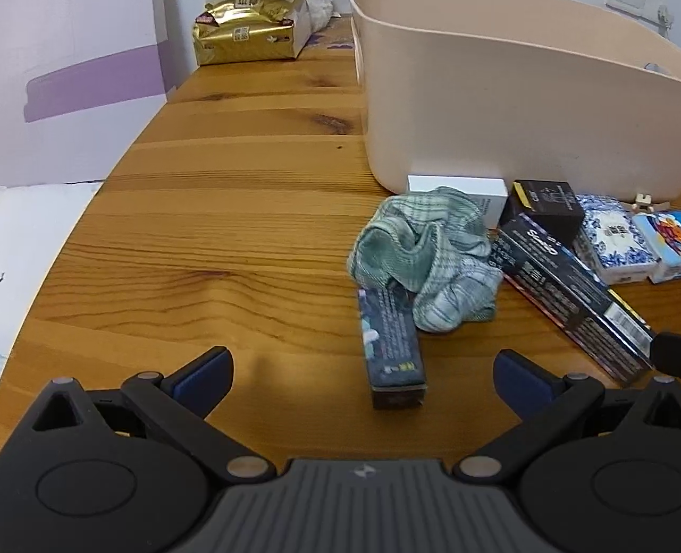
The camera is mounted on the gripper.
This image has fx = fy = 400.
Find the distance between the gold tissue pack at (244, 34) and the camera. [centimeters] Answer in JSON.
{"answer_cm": 40.8}
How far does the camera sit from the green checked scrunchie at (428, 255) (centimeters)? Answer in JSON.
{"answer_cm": 18.1}
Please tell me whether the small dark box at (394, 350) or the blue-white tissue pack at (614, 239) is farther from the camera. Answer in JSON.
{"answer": "blue-white tissue pack"}
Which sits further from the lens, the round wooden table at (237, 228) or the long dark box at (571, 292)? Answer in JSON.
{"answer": "round wooden table"}
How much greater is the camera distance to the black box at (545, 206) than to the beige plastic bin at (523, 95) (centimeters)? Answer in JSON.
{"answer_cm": 3.5}
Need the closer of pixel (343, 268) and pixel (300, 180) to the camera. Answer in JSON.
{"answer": "pixel (343, 268)"}
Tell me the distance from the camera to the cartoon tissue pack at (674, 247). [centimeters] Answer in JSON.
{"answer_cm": 19.4}
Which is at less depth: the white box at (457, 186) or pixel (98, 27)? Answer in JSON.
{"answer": "white box at (457, 186)"}
